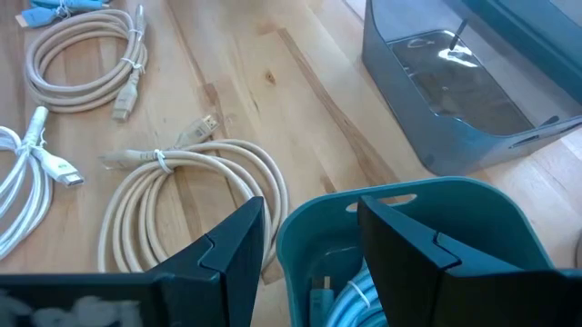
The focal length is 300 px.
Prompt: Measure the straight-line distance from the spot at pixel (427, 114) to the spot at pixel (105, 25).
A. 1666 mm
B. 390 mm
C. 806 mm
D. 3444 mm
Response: B

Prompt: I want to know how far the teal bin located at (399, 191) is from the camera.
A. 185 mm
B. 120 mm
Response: A

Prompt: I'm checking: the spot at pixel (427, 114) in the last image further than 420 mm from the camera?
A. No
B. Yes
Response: A

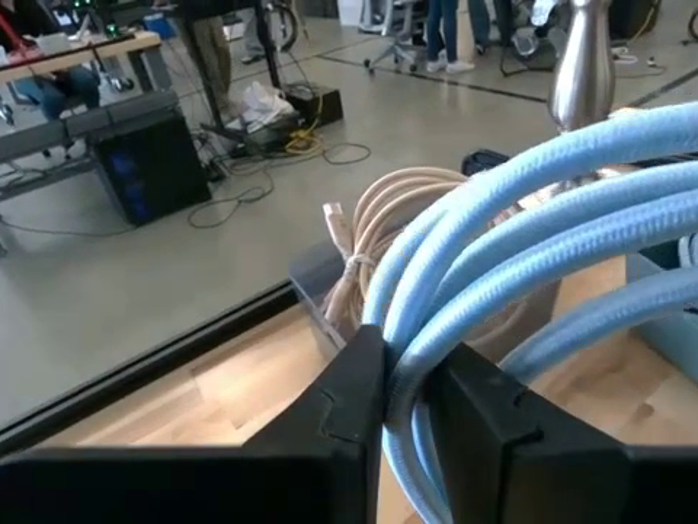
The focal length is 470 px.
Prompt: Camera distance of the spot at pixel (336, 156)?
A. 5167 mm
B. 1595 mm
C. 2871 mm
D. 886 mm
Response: C

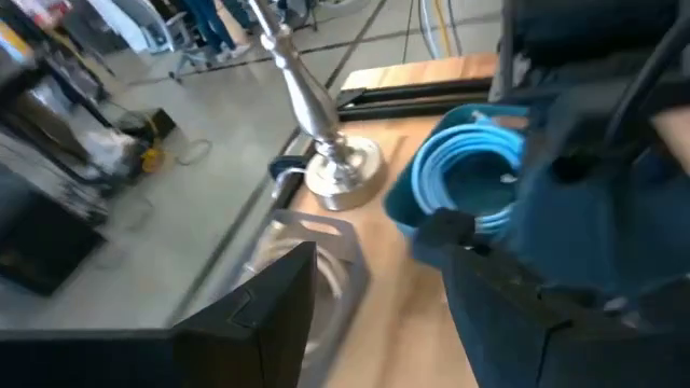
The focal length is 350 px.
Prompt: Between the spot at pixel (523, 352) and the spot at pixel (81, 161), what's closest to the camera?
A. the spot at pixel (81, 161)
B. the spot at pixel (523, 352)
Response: B

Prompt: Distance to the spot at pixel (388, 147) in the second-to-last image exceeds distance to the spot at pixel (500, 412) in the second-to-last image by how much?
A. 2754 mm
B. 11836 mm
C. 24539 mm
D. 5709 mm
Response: A

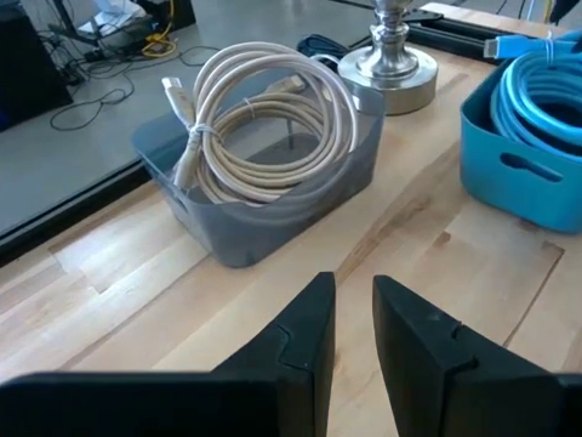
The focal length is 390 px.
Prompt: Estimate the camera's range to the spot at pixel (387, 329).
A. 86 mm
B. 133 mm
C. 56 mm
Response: A

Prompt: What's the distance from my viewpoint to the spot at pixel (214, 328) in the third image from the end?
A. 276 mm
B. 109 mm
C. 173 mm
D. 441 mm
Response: D

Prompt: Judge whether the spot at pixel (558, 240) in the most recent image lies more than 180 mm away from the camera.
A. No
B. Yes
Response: B

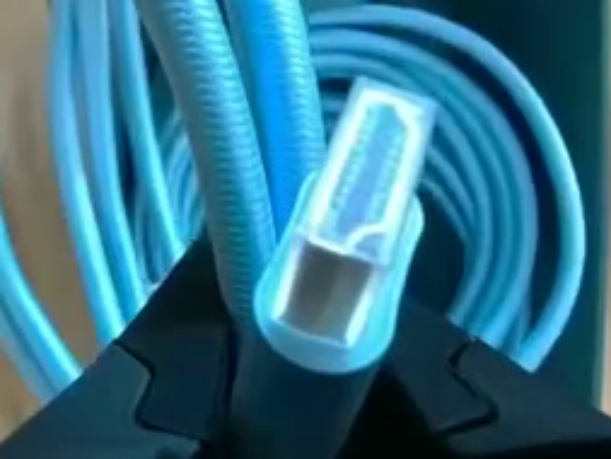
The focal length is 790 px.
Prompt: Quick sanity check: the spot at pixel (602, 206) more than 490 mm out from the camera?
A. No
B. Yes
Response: A

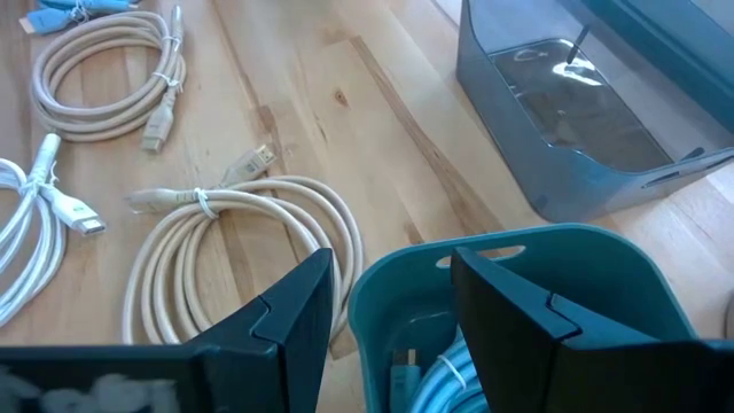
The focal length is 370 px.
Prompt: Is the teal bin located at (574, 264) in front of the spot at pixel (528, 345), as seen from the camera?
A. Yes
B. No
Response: B

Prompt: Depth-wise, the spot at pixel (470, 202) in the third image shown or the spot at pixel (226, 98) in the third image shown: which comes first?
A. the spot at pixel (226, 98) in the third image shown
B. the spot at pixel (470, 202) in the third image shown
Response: B

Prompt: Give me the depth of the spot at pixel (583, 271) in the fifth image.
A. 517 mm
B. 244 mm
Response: B

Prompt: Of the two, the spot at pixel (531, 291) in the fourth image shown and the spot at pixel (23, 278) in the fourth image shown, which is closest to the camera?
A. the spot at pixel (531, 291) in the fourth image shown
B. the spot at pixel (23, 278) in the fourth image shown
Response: A

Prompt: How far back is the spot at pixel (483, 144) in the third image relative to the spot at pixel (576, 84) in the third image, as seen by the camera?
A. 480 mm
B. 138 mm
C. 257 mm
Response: C

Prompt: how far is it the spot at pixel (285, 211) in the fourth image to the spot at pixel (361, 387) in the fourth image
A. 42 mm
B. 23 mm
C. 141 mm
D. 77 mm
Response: C

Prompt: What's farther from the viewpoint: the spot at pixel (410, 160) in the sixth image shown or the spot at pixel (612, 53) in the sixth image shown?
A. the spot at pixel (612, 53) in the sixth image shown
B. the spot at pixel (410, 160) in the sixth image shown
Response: A

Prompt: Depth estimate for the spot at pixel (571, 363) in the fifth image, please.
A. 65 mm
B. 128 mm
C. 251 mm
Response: C

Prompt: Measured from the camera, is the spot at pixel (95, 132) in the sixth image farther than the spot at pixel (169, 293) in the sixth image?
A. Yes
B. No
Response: A

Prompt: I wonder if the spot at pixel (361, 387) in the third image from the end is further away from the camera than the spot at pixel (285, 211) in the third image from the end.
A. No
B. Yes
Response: A

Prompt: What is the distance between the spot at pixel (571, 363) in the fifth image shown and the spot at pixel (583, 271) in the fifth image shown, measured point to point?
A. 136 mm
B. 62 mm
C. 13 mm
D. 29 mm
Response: D

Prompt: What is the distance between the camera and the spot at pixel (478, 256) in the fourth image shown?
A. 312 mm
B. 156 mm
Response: A

